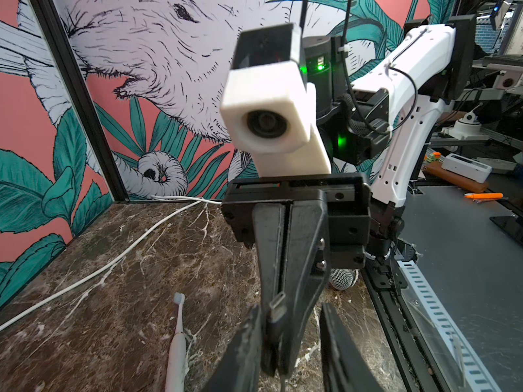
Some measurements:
Along the tool axis, the toothbrush sits beyond the tool tip by 4.5 inches.
The horizontal and vertical correction to target the toothbrush is 6.7 inches to the left and 11.0 inches down.
